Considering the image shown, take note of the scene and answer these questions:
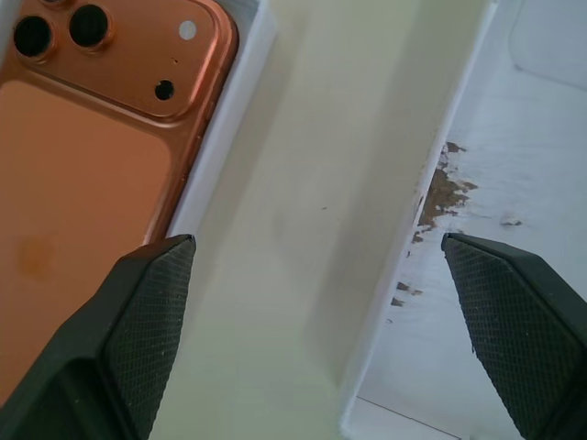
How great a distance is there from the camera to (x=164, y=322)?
0.256 ft

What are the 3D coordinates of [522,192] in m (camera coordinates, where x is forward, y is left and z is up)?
(0.142, -0.092, 0.011)

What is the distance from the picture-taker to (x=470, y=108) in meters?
0.14

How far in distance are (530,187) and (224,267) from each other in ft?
0.42

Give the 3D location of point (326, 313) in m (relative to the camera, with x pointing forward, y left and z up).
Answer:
(0.153, -0.016, -0.040)

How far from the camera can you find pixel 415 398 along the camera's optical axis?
5.80 inches

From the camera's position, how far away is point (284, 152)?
0.16 meters

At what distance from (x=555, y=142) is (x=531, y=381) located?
0.11 meters

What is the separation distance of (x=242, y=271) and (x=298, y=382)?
0.05 meters

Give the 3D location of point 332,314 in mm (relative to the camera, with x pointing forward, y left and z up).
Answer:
(153, -18, -40)

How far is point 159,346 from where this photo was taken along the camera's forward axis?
75 millimetres

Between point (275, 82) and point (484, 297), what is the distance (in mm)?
118

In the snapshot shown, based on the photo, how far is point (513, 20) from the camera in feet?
0.47

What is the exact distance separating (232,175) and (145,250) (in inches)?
3.13

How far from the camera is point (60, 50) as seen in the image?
0.439ft

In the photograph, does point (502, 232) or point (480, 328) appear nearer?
point (480, 328)

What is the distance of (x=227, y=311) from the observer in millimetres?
157

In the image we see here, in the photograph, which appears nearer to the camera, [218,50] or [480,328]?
[480,328]

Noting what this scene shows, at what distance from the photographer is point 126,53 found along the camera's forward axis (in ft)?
0.43
